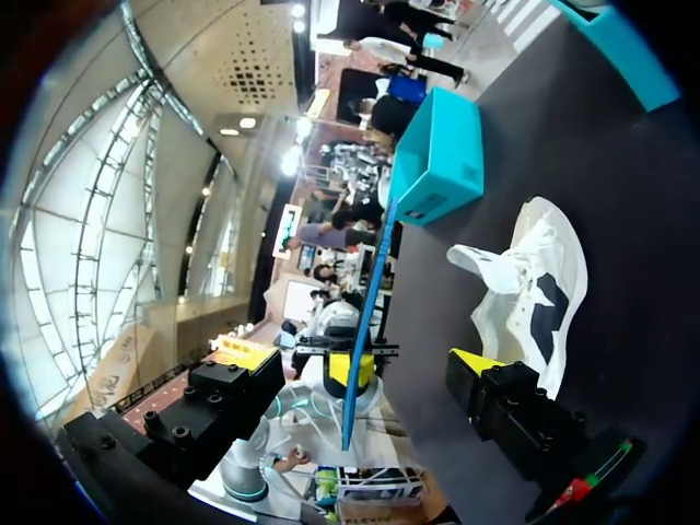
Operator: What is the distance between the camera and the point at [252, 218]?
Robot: Looks like 5.95 metres.
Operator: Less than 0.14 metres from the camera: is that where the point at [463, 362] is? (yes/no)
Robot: Yes
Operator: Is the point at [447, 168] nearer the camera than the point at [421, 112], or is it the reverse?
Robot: It looks like the point at [447, 168] is nearer.
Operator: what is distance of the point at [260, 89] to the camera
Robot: Somewhere near 3.77 metres.
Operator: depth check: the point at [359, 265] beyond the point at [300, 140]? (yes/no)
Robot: No
